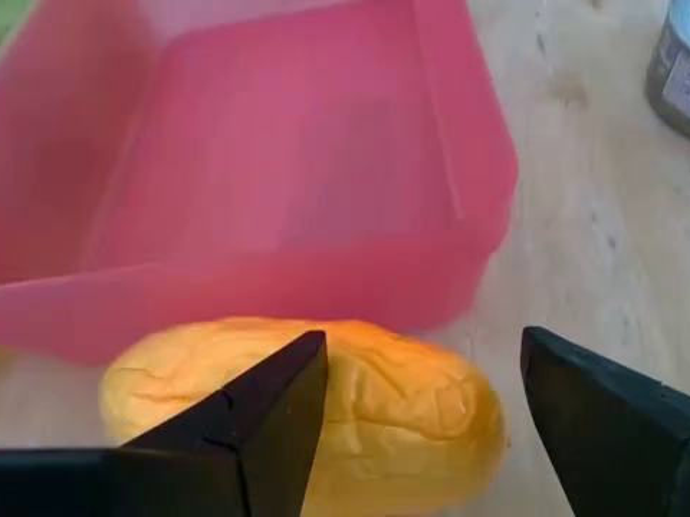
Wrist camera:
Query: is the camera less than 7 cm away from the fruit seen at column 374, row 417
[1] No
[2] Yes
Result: [1] No
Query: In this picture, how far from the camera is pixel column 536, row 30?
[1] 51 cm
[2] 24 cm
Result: [2] 24 cm
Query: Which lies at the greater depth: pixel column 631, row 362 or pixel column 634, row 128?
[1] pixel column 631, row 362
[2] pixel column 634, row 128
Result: [2] pixel column 634, row 128
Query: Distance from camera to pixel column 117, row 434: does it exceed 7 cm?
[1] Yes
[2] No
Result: [1] Yes
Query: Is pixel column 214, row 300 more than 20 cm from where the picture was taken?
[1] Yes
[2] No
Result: [2] No
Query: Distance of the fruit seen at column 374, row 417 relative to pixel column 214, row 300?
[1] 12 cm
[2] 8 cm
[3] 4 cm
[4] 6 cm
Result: [4] 6 cm
